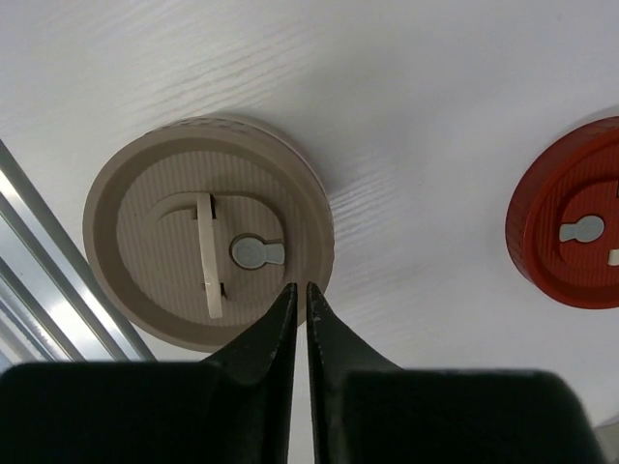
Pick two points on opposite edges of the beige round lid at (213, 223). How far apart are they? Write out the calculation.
Real size ≈ 11.4 cm
Edges: (102, 285), (311, 169)
Size in the image = √((311 − 102)² + (285 − 169)²) = 239 px
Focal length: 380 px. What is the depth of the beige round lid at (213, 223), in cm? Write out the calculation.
Depth = focal length × real size / size in the image = 380 × 11.4 / 239 = 18.1 cm
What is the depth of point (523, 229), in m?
0.217
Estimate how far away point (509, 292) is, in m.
0.253
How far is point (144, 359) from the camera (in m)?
0.278
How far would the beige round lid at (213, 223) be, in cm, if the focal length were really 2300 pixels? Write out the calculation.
Depth = focal length × real size / size in the image = 2300 × 11.4 / 239 = 109.7 cm
